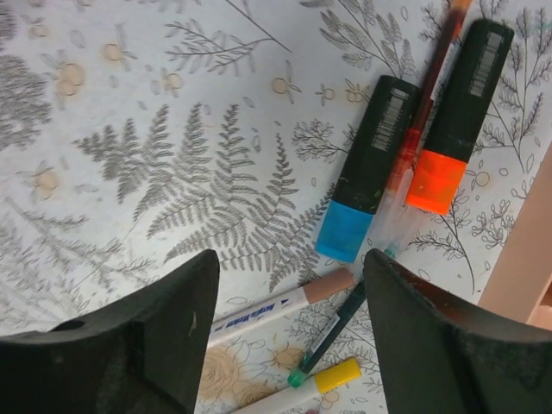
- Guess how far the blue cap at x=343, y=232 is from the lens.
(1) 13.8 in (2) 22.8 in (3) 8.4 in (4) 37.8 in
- 3
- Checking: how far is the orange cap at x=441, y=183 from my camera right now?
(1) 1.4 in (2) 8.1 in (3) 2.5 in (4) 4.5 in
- 2
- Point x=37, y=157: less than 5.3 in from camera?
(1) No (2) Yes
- 1
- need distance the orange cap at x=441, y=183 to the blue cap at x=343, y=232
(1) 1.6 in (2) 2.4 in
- 2
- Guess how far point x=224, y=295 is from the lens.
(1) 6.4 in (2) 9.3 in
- 2
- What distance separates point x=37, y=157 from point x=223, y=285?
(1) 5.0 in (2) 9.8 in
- 1
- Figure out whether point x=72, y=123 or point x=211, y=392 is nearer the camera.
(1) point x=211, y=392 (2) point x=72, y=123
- 2
